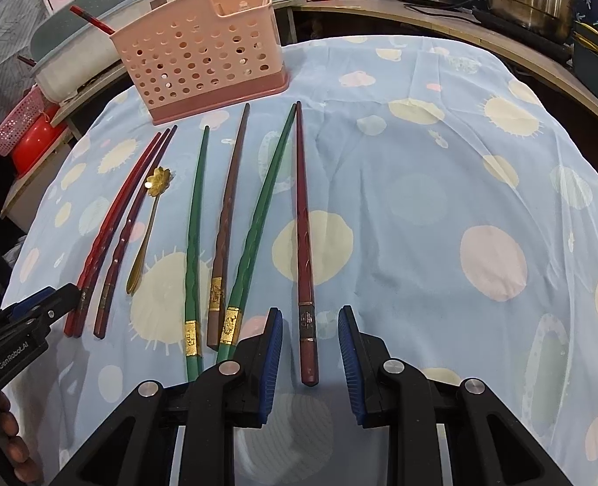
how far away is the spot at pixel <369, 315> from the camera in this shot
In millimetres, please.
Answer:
125
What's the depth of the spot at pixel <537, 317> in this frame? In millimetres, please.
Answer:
99
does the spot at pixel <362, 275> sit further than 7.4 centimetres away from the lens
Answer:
yes
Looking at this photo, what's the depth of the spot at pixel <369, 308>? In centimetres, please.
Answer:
12.7
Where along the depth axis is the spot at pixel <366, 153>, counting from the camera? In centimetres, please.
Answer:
18.6
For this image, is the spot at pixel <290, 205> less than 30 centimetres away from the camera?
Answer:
yes
